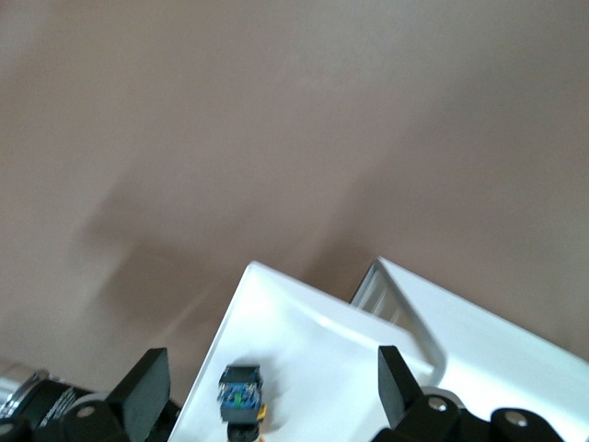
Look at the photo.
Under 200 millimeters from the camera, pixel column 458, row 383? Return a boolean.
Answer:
False
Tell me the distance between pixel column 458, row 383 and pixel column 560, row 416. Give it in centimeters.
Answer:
8.3
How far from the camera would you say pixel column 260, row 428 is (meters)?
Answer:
0.343
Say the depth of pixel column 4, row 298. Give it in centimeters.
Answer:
56.8
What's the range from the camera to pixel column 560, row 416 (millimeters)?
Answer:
267
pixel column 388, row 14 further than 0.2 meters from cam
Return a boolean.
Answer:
True
